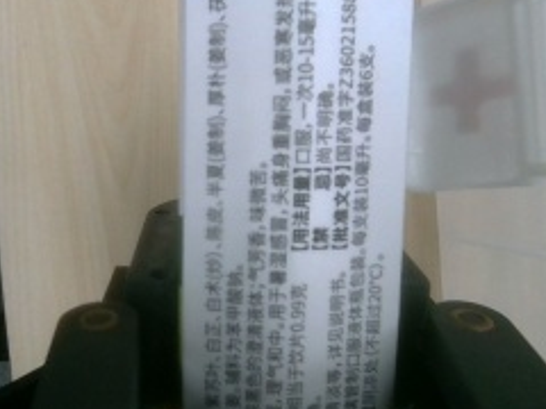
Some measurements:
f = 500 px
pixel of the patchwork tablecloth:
not visible
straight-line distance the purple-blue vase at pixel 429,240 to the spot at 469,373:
not in this picture
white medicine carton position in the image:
296,160
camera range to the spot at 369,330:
7.4 centimetres
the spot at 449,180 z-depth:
19.1 centimetres
